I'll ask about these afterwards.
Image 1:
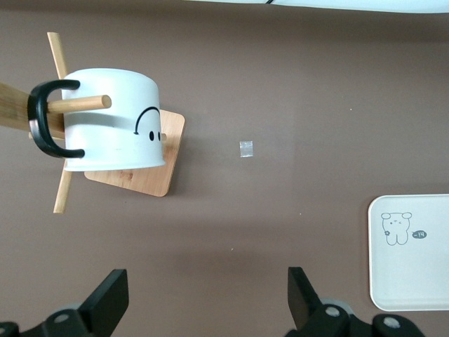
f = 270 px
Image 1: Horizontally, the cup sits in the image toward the left.
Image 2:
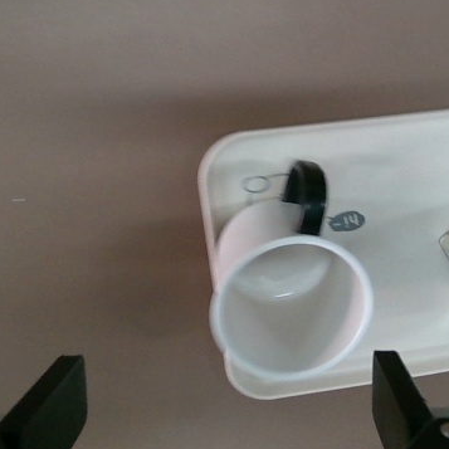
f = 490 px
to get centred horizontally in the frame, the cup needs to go left.
